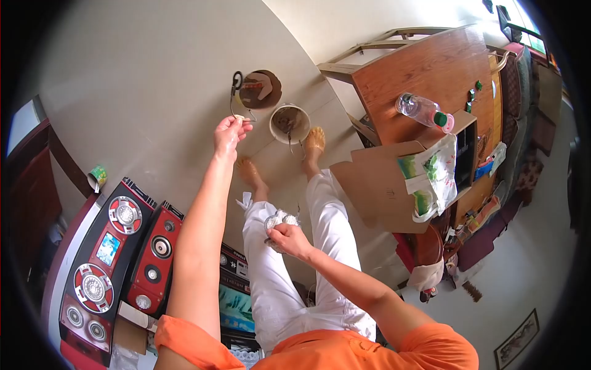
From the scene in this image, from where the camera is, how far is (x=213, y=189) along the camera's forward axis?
12.58 inches

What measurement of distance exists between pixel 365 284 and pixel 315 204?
34.4 centimetres

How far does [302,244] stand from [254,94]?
54.6 cm

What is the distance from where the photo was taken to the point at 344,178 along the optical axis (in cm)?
66.2

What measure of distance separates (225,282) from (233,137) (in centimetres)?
96.8

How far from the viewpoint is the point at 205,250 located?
26.5cm

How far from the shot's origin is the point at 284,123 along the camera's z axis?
29.97 inches

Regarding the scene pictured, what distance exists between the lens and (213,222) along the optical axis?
296 millimetres

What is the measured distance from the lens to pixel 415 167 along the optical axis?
47.3 cm

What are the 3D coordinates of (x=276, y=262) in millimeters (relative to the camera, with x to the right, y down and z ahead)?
(-56, 238, 550)

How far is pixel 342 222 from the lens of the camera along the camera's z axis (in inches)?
21.95

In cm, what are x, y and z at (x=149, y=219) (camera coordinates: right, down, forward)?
(-77.0, 18.0, 77.2)

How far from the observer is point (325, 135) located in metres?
0.826

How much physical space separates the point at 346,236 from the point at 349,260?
0.075 metres

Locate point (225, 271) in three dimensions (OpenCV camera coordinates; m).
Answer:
(-0.432, 0.535, 1.043)

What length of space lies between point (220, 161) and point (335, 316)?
0.474m

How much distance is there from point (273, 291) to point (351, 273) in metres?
0.245

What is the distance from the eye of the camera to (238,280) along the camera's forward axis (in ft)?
3.462
